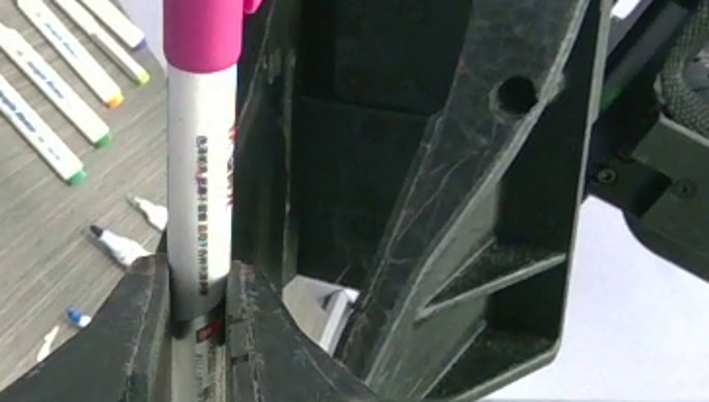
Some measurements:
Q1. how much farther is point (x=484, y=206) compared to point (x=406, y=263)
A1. ~1.0 inches.

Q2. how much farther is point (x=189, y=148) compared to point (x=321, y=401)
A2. ~1.4 inches.

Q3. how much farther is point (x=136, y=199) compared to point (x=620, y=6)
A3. ~9.2 inches.

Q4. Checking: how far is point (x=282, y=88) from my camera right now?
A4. ~7.8 inches.

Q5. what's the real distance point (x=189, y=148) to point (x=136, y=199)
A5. ~16.7 inches.

